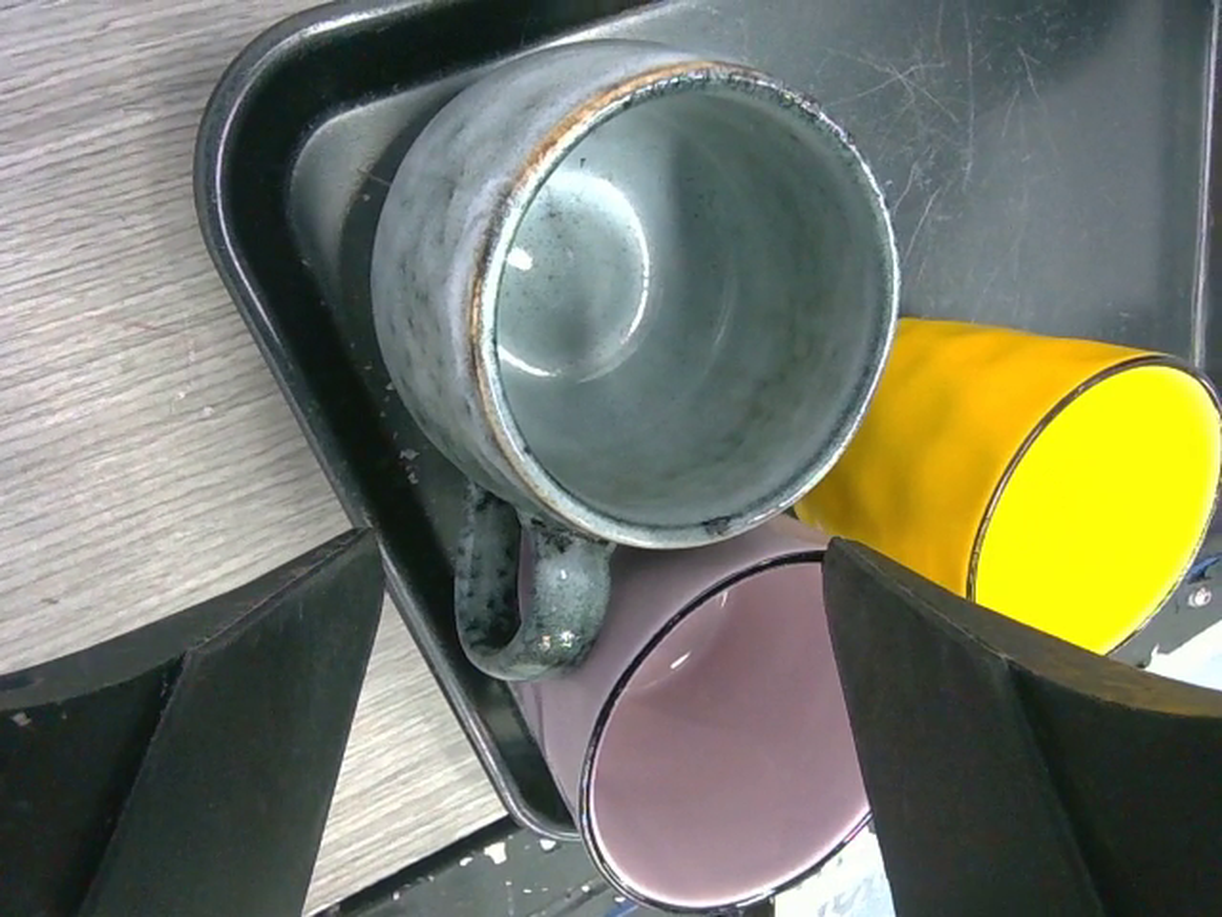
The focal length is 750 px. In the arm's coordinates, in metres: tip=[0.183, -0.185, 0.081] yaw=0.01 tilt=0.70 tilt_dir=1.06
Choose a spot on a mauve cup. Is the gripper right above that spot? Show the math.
Mauve cup: pixel (697, 740)
Where the gripper would land: (600, 546)
Offset right in the picture ≈ 0.040 m
Offset up in the picture ≈ -0.074 m
Picture right, in the arm's axes = (cos(yaw), sin(yaw)) = (cos(0.01), sin(0.01)) = (1.000, 0.010)
Picture up, in the arm's axes = (-sin(yaw), cos(yaw)) = (-0.010, 1.000)
Move = offset right * picture right + offset up * picture up = 0.040 * (1.000, 0.010) + (-0.074) * (-0.010, 1.000) = (0.041, -0.074) m
New position = tip + move = (0.183, -0.185) + (0.041, -0.074) = (0.224, -0.259) m
Length of the move = sqrt(0.041^2 + (-0.074)^2) = 0.085 m
Lined up (within 0.02 m)? 0.085 >= 0.02, so no
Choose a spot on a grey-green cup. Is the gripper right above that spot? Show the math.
Grey-green cup: pixel (638, 276)
Where the gripper would land: (600, 546)
Offset right in the picture ≈ 0.032 m
Offset up in the picture ≈ 0.050 m
Picture right, in the arm's axes = (cos(yaw), sin(yaw)) = (cos(0.01), sin(0.01)) = (1.000, 0.010)
Picture up, in the arm's axes = (-sin(yaw), cos(yaw)) = (-0.010, 1.000)
Move = offset right * picture right + offset up * picture up = 0.032 * (1.000, 0.010) + 0.050 * (-0.010, 1.000) = (0.032, 0.050) m
New position = tip + move = (0.183, -0.185) + (0.032, 0.050) = (0.215, -0.135) m
Length of the move = sqrt(0.032^2 + 0.050^2) = 0.059 m
Lined up (within 0.02 m)? 0.059 >= 0.02, so no
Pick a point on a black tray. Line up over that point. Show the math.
Black tray: pixel (1033, 134)
Where the gripper would land: (600, 546)
Offset right in the picture ≈ 0.179 m
Offset up in the picture ≈ 0.094 m
Picture right, in the arm's axes = (cos(yaw), sin(yaw)) = (cos(0.01), sin(0.01)) = (1.000, 0.010)
Picture up, in the arm's axes = (-sin(yaw), cos(yaw)) = (-0.010, 1.000)
Move = offset right * picture right + offset up * picture up = 0.179 * (1.000, 0.010) + 0.094 * (-0.010, 1.000) = (0.178, 0.096) m
New position = tip + move = (0.183, -0.185) + (0.178, 0.096) = (0.361, -0.089) m
Length of the move = sqrt(0.178^2 + 0.096^2) = 0.202 m
Lined up already (within 0.02 m)? 0.202 >= 0.02, so no
